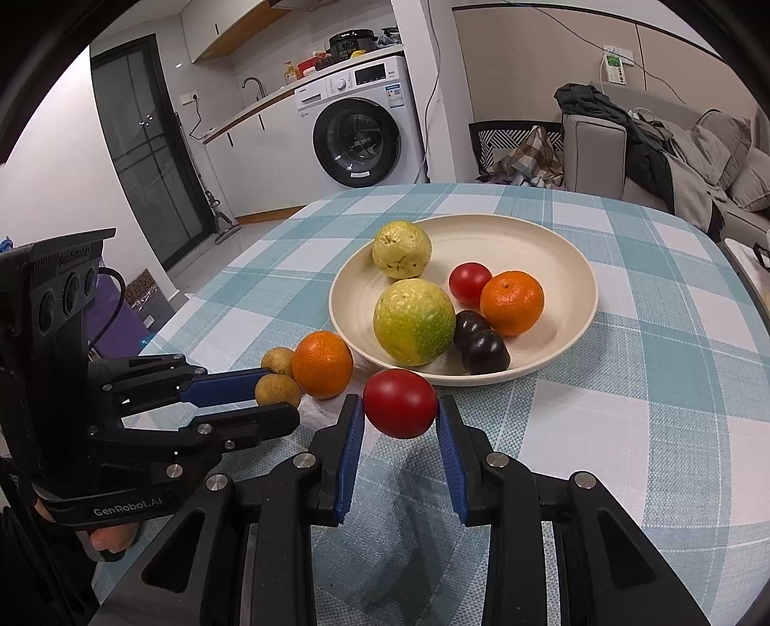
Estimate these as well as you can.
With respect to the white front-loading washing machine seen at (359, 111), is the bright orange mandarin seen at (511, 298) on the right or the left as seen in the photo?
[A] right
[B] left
A
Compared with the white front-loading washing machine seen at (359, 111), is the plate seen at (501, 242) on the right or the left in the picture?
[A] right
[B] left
A
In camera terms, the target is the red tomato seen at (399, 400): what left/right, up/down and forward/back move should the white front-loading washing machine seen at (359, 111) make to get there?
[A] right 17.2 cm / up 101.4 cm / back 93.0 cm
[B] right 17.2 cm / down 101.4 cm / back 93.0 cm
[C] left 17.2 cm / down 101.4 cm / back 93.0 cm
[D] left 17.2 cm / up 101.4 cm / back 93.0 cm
B
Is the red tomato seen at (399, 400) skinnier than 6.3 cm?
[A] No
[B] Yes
B
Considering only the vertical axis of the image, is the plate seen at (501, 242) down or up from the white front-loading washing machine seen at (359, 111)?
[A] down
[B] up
A
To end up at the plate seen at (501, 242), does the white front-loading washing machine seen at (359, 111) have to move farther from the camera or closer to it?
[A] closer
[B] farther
A
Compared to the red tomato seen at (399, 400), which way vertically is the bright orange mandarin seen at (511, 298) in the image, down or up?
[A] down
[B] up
B
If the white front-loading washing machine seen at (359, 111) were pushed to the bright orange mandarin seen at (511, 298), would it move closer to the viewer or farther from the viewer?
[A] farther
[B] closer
B
